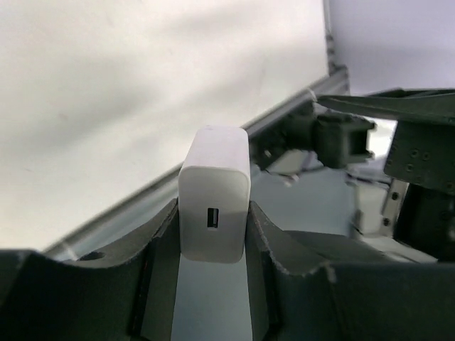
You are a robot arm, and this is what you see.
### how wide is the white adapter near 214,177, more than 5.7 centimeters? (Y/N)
N

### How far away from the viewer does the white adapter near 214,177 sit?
12.1 centimeters

